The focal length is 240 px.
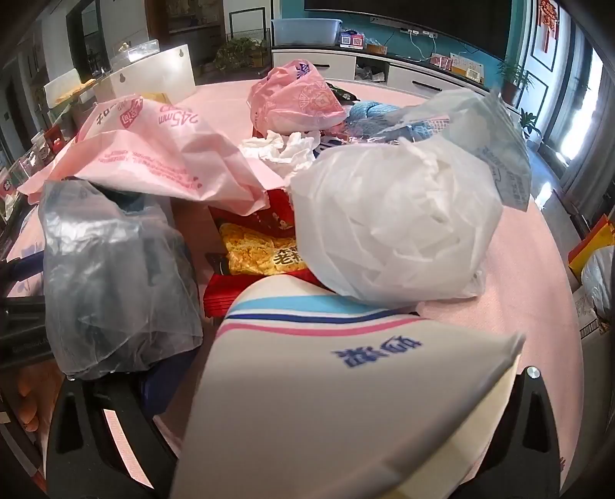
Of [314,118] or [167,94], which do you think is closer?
[314,118]

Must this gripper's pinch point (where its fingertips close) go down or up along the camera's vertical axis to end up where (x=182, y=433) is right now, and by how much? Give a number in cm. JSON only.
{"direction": "down", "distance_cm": 5.1}

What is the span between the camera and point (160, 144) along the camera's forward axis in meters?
0.077

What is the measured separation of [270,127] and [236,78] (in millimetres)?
1659

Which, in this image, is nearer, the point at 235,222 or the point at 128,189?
the point at 128,189

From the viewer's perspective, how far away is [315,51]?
121.4cm

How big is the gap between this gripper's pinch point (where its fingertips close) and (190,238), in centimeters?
8.7

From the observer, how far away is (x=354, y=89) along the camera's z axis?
0.345 metres

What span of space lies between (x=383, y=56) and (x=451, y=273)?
5.891 feet

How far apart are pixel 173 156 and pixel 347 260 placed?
2.97 inches

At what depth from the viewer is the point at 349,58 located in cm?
121.6

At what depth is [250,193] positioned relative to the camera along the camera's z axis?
9.2cm

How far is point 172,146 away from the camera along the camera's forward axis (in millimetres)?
76

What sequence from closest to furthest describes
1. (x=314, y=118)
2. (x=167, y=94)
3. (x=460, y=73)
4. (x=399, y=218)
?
(x=399, y=218) < (x=314, y=118) < (x=167, y=94) < (x=460, y=73)

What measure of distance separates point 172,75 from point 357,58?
1.491m

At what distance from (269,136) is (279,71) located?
62mm

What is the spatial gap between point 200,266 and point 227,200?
0.198 ft

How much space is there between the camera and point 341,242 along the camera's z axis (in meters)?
0.061

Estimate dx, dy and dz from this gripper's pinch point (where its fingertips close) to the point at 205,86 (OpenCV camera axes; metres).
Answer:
(-0.218, -0.389, 0.262)

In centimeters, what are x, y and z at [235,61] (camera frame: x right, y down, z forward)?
(-54.9, -148.0, 137.1)

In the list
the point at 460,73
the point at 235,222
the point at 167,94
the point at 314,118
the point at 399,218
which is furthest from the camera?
the point at 460,73

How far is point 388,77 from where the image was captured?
126.4 centimetres

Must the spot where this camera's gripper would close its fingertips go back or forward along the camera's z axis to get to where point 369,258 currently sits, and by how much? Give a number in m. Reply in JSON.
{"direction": "back", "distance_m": 0.069}

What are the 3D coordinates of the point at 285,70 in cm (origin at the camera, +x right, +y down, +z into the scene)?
(-1.5, -13.5, 14.1)

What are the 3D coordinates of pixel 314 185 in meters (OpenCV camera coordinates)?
(0.003, -0.017, 0.062)

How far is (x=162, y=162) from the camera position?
7.6 centimetres

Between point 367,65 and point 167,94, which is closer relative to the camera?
point 167,94
